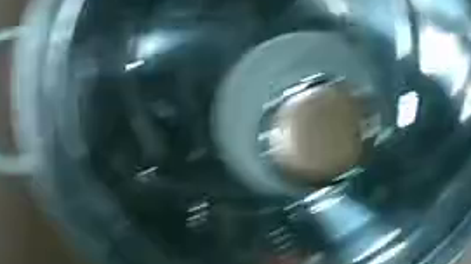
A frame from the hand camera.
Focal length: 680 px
the knob depth from viewpoint: 9.6 in
breadth of the knob: 1.5 in
